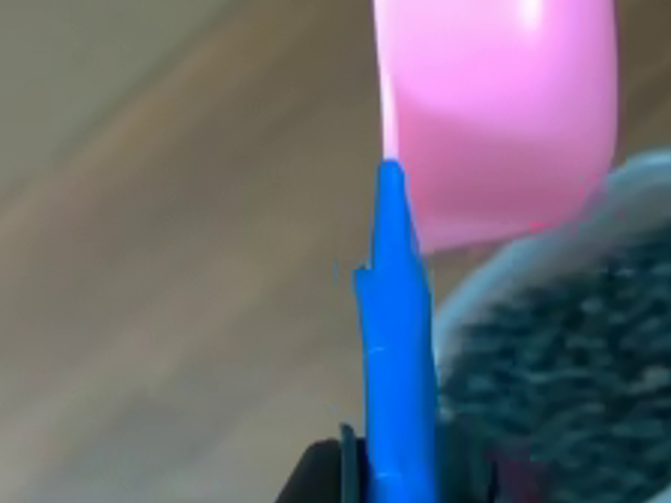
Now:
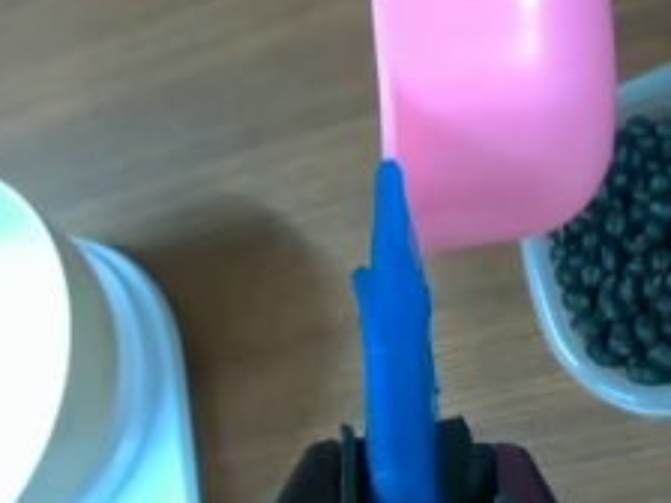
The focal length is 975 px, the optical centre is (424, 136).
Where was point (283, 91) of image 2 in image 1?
[202, 392]
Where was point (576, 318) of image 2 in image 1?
out of view
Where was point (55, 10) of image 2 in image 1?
out of view
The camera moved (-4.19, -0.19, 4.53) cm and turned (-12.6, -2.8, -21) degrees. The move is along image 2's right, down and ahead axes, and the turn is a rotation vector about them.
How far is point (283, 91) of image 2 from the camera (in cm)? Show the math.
In image 1: (202, 392)
Lens distortion: small
Without the rotation = (202, 392) rotated by (12.6, 2.8, 21) degrees = (219, 91)
Disparity in x = 219 − 283 = -64 px
Pixels from centre = 219 − 424 = -205 px
Depth = (focal length × move right − pixels from centre × move ahead) ÷ disparity = (975 × (-4.19) − (-205) × 4.53) ÷ (-64) = (-4085.25 − (-928.65)) ÷ (-64) = -3156.6 ÷ (-64) = 49.3 cm
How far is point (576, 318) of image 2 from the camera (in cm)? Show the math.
In image 1: out of view, so can't triangulate
Depth by eye ≈ 33.5 cm
